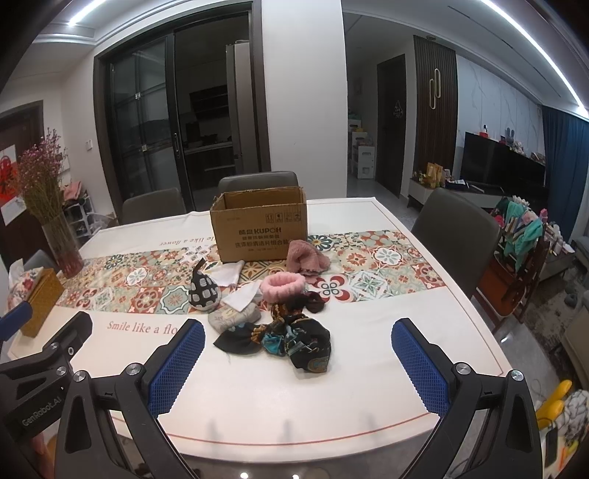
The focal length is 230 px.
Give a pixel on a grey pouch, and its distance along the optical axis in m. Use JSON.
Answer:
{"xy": [233, 316], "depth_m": 0.408}

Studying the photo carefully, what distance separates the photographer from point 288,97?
1342mm

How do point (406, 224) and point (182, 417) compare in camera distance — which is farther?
point (406, 224)

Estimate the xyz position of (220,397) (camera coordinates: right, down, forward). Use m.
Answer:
(-0.123, 0.227, 0.292)

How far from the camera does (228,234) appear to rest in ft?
1.77

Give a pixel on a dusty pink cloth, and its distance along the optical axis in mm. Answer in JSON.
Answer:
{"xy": [305, 257], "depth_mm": 531}

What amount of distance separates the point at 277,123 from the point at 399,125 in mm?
2121

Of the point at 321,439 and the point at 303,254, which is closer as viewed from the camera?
the point at 321,439

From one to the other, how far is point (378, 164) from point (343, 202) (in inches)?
123.24

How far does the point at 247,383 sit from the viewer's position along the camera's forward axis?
1.040ft

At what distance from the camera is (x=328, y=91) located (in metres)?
1.33

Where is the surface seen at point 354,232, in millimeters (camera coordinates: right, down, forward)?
(177, -67, 701)

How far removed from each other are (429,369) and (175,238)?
2.767 ft

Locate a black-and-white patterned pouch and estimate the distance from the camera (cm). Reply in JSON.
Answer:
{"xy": [203, 290], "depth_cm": 43.7}

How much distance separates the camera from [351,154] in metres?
3.71

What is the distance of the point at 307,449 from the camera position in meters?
0.22

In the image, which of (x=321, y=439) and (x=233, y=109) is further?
(x=233, y=109)

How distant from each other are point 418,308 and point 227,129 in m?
3.95

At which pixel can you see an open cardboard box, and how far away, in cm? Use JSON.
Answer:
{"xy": [259, 228], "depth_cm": 53.3}

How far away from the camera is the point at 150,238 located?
29.63 inches

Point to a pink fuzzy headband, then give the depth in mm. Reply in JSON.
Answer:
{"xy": [282, 285], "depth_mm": 436}

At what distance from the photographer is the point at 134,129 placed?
1.37m
